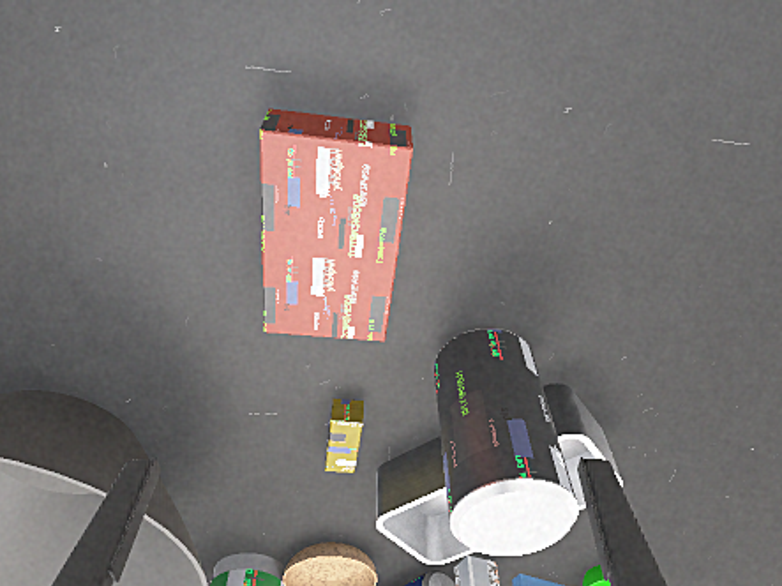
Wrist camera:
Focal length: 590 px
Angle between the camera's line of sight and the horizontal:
54°
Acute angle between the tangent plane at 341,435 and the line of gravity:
90°
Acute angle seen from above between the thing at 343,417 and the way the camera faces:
10°
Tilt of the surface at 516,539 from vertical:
90°
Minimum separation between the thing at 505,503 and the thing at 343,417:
2.1 inches
